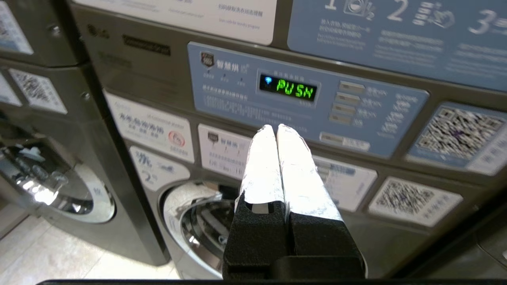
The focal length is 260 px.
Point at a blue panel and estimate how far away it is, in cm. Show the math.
Location: (301, 99)
Endpoints: (192, 79), (409, 125)
Size in pixels = √((409 - 192)² + (125 - 79)²) = 222 px
Real size ≈ 27.8 cm
Distance from the camera = focal length × real size / size in pixels = 260 × 27.8 / 222 = 32.6 cm
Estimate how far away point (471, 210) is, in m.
0.384
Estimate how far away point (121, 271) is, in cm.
113.6
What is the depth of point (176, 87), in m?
0.370
